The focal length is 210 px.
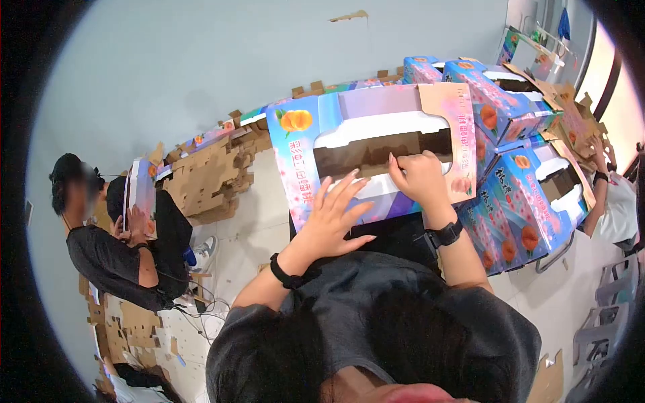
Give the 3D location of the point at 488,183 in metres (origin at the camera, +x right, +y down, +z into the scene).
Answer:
(0.389, -0.042, 0.434)

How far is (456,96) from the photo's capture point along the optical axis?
0.31 m

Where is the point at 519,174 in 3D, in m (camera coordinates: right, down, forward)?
(0.398, -0.055, 0.320)

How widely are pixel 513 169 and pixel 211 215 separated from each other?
4.839ft

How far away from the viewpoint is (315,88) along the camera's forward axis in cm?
126.6

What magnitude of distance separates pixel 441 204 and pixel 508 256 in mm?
296

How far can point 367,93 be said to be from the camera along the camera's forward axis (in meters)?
0.32

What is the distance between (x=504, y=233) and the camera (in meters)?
0.40

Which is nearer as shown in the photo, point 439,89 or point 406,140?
point 439,89

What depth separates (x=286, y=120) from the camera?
31.9cm

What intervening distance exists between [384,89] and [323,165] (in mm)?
206

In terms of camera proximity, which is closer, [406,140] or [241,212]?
[406,140]

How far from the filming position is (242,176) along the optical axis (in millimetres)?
1270

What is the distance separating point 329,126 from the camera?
32.4cm

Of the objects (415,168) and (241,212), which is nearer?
(415,168)

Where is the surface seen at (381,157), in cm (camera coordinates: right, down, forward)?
(9.4, -9.2, 44.5)

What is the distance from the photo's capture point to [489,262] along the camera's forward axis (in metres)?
0.46

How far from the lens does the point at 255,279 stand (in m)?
0.35

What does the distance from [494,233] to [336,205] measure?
453 millimetres

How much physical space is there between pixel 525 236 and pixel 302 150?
508mm

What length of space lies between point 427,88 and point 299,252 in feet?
1.19
